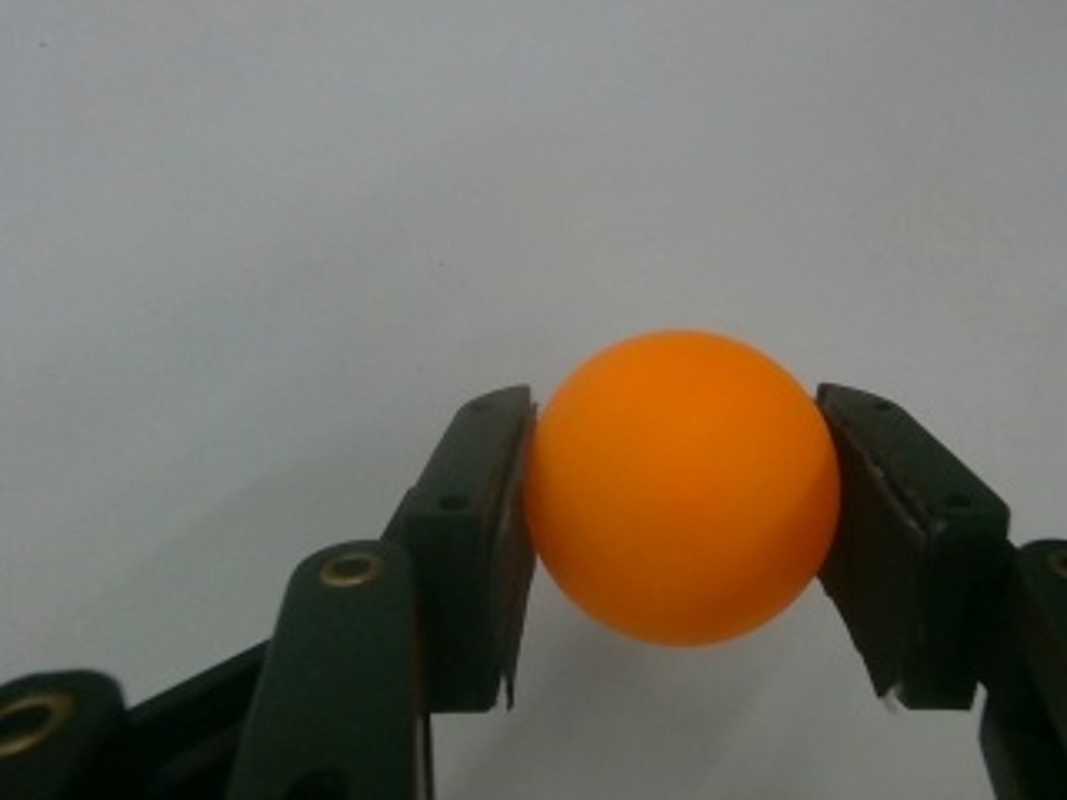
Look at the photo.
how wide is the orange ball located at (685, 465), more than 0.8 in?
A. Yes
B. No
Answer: A. Yes
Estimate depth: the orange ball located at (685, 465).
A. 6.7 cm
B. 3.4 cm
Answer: A. 6.7 cm
